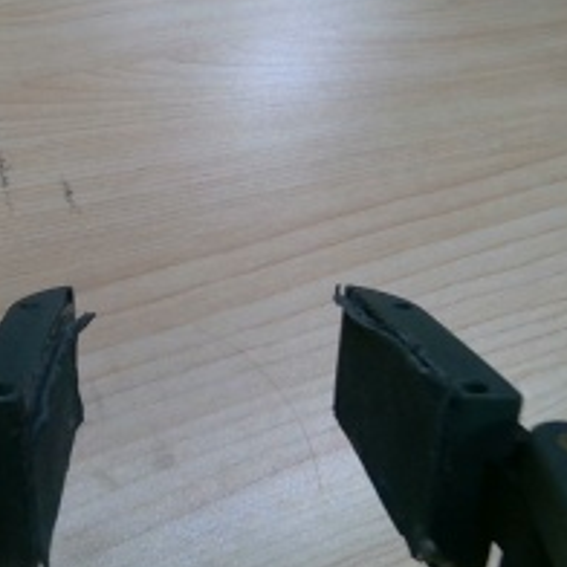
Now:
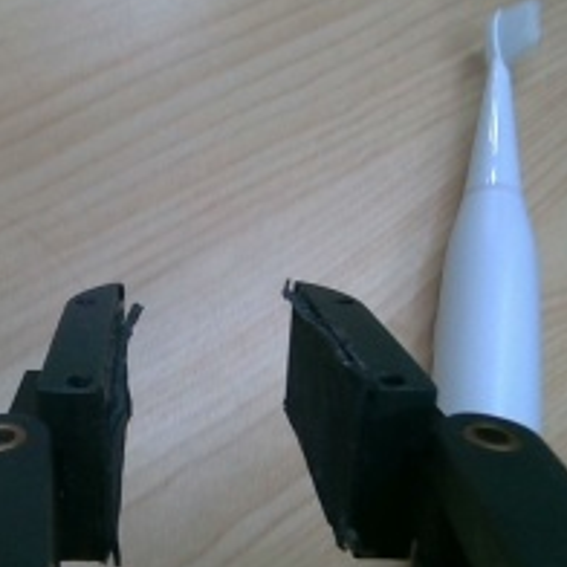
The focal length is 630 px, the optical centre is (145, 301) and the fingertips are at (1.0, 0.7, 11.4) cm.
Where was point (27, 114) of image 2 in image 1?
[257, 248]
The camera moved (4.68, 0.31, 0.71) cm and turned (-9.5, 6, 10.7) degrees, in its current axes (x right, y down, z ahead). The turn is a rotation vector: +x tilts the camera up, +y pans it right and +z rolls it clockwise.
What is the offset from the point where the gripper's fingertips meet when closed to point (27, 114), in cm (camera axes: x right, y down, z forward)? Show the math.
In image 1: (257, 248)
Lens distortion: small
With the camera's turn undone = (257, 248) rotated by (9.5, -6, -10.7) degrees = (171, 128)
Shift in x = 171 - 27 = 144 px
Pixels from centre = 171 - 145 = 26 px
Depth = (focal length × move right - pixels from centre × move ahead) / shift = (630 × 4.68 - 26 × 0.71) / 144 = (2948.4 - 18.46) / 144 = 2929.94 / 144 = 20.3 cm
Right of the camera = (x - centre x) × depth / focal length = (27 - 145) × 20.3 / 630 = -3.8 cm
Down from the camera = (y - centre y) × depth / focal length = (114 - 301) × 20.3 / 630 = -6.0 cm
Offset = (right, down, depth) - fingertips = (-3.8, -6.0, 20.3) - (1.0, 0.7, 11.4) = (-4.8, -6.7, 8.9) cm
Between the fingers? no
